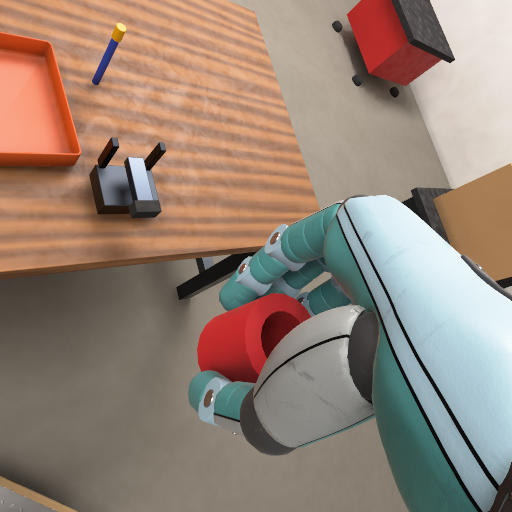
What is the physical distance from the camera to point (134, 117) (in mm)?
955

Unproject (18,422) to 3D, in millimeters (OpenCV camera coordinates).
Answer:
(-772, 541, 1318)

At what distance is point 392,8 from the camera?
322.4 cm

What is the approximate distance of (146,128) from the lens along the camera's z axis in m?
0.966

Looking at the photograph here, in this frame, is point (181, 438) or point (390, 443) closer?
point (390, 443)

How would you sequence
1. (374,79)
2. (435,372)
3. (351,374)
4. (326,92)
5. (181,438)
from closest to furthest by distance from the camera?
(435,372) → (351,374) → (181,438) → (326,92) → (374,79)

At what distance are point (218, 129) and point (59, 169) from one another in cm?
45.6

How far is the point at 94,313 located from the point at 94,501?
2.118 ft

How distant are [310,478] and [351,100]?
2818 mm

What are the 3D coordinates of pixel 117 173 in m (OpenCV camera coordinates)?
(-0.283, -0.169, 0.828)

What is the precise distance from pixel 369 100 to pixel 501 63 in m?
1.227

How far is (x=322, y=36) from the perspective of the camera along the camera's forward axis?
11.282 ft

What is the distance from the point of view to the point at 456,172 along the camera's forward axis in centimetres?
397.5

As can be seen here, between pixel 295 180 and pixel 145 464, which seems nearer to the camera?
pixel 295 180

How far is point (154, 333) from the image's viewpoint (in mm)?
1693

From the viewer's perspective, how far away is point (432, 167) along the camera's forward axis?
3.920 metres

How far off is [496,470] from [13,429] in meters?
1.577

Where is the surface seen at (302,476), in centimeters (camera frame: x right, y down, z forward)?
(21.8, 103.4, 190.0)

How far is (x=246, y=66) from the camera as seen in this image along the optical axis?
1279 mm

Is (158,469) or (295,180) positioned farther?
(158,469)

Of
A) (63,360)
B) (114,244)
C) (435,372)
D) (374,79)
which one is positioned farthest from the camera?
(374,79)

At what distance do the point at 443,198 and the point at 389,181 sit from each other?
3.765 feet

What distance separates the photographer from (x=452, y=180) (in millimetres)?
4011
